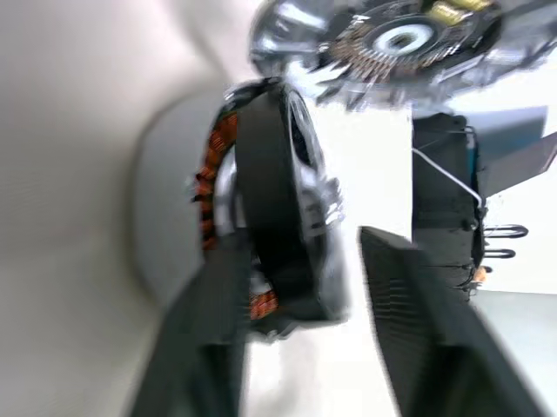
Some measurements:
How far back from the lens is the spot at (173, 37)? Answer: 0.134 m.
Not the pixel distance, the real one: how far is the spot at (173, 37) from the spot at (42, 115)? Answer: 0.065 m.
What's the z-distance of the spot at (302, 117) from the camera? Answer: 0.124 m.
So how far is the spot at (171, 64) from the spot at (302, 117)? Answer: 0.055 m.
How far does the camera sit from the spot at (285, 62)? Answer: 0.115 m.
Tell me the distance between the camera and the spot at (42, 115). Answer: 0.090 m.
Is the distance from the camera to the spot at (387, 234) greater than the distance to the spot at (171, 64)? True or false? Answer: False.
How far off is the spot at (285, 62) from the spot at (387, 234)? Answer: 0.066 m.
